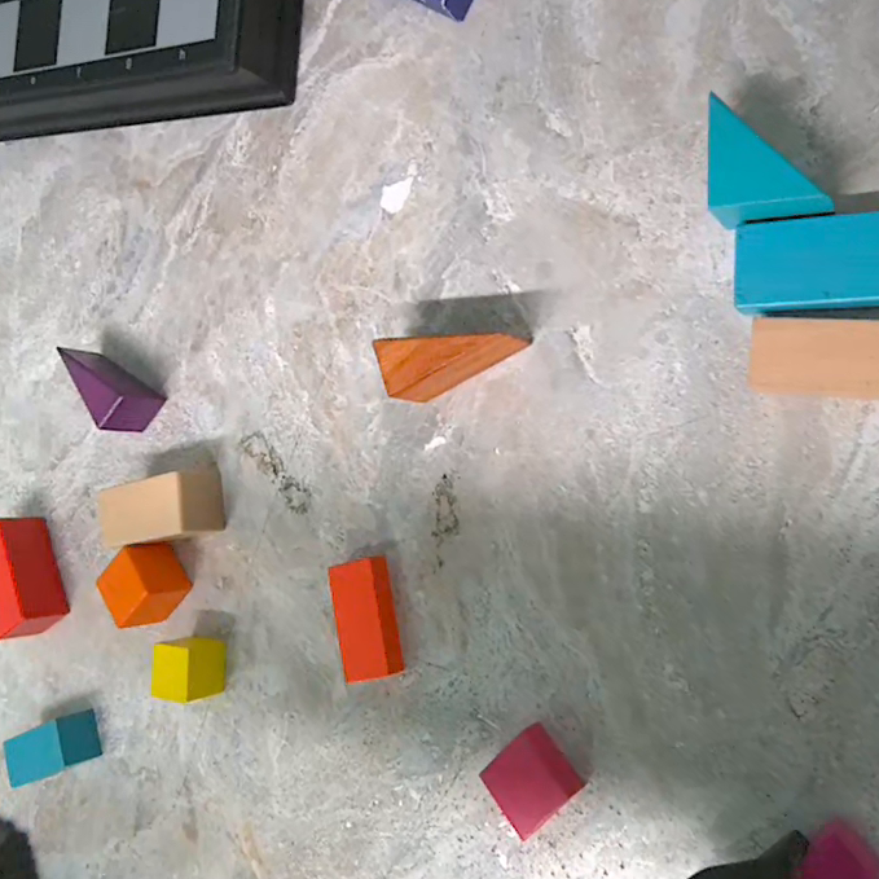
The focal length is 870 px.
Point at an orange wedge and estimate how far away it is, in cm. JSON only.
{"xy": [443, 360], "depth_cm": 35.8}
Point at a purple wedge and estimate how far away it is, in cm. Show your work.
Pixel: (111, 392)
Opposite edges: (65, 367), (151, 423)
Apparent span = √((151 − 65)² + (423 − 367)²) = 103 px
Physical span ≈ 5.3 cm
Depth = focal length × physical span ÷ apparent span = 870 × 5.3 ÷ 103 = 44.8 cm
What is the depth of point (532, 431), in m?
0.365
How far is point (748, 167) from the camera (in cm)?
30.6
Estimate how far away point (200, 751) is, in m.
0.439
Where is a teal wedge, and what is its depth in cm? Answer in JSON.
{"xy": [754, 158], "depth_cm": 30.5}
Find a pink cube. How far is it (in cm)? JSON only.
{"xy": [531, 779], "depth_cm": 34.5}
